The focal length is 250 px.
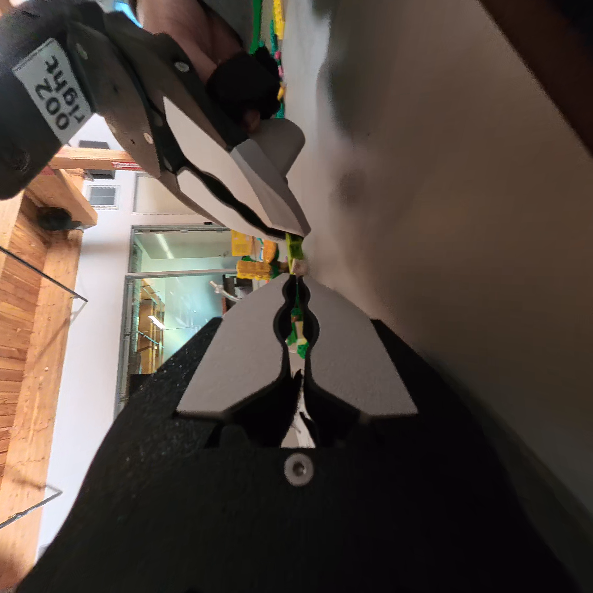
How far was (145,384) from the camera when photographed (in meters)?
0.07

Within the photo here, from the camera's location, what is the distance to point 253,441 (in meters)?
0.09

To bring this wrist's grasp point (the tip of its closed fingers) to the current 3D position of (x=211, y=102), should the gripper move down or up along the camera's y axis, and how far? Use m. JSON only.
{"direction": "up", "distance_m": 0.082}

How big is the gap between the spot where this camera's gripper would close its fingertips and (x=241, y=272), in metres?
0.10

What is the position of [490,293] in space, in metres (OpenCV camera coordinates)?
(0.053, -0.001, 0.068)

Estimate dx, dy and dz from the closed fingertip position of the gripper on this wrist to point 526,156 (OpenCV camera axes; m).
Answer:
(0.053, -0.023, -0.086)

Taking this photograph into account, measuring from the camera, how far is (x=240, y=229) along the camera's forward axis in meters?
0.17

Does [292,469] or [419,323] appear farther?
[419,323]

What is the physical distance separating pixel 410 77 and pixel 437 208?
0.168 feet

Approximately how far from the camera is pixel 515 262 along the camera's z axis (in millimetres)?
62

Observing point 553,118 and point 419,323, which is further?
point 419,323

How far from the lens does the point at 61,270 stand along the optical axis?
12.305 ft

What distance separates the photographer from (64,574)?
1.50 inches

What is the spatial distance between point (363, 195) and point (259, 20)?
0.43 meters

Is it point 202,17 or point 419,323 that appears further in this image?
point 202,17

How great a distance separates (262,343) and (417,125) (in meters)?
0.09

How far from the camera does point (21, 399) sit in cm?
309.9

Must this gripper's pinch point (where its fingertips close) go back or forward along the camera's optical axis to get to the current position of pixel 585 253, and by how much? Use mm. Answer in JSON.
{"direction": "back", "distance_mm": 94}

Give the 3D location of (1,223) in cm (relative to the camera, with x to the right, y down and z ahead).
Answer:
(-318.0, -78.3, 267.8)

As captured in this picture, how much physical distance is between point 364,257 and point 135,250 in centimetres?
518.6

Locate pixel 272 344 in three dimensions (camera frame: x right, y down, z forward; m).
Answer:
(-0.008, 0.016, 0.084)

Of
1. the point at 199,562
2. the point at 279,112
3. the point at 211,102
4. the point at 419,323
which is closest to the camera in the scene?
the point at 199,562

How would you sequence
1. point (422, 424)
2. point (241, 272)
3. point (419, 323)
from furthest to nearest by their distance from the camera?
point (241, 272)
point (419, 323)
point (422, 424)

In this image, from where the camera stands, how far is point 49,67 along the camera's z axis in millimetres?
124

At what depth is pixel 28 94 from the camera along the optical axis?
0.12 m

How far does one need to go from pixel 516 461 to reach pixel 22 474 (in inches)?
184.64

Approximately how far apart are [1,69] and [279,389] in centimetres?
17.9
